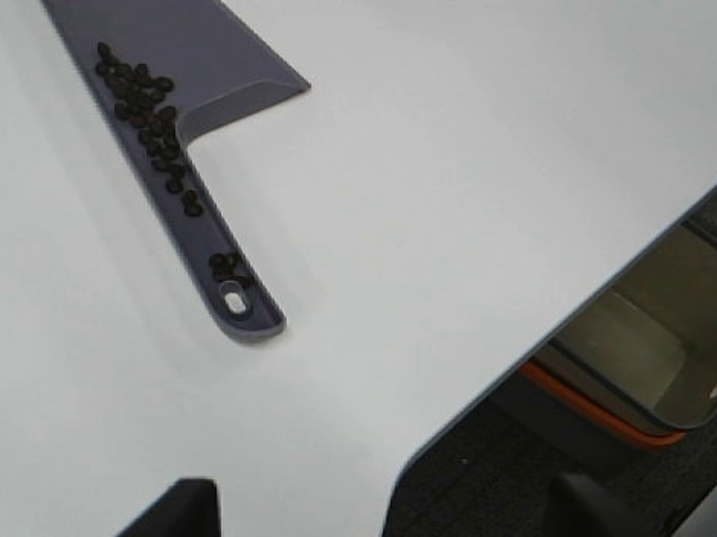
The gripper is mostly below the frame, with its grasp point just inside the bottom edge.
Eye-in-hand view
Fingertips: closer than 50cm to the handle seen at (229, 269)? Yes
